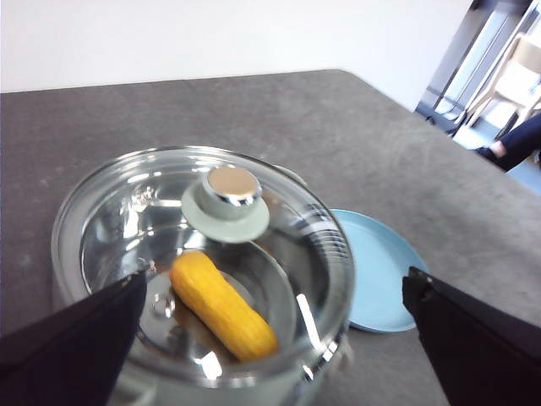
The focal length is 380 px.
To put the lid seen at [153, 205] at the corn, which way in the frame must it move? Select up or down.
A: down B: up
A
Would you say the lid is to the right of my fingertips?
A: Yes B: No
B
Judging by the picture, is the corn right of the gripper or left of it?
A: left B: right
A
Does the gripper overshoot the corn with its fingertips when it advances 100 mm in its pointing direction?
A: No B: Yes
A
